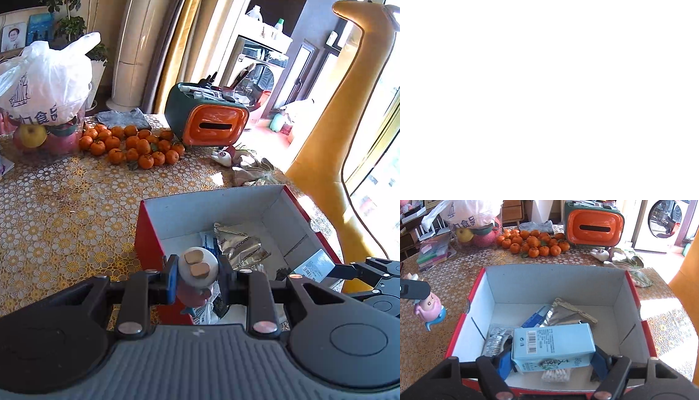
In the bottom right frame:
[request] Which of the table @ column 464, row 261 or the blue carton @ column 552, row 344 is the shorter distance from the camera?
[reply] the blue carton
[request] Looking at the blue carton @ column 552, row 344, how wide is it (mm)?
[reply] roughly 36 millimetres
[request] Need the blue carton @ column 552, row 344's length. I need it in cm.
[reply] roughly 6.3 centimetres
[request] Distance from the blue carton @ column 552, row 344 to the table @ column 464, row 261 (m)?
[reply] roughly 0.520 metres
